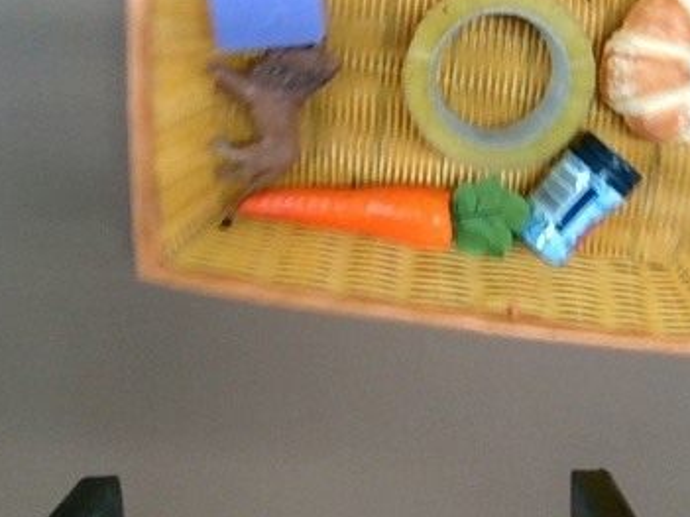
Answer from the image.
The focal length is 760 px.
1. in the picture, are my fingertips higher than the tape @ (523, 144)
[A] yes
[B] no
B
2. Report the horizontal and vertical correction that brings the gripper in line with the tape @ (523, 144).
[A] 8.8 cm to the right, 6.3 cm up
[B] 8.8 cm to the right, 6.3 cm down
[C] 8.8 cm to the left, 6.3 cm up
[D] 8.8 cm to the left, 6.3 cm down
A
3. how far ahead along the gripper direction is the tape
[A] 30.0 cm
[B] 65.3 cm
A
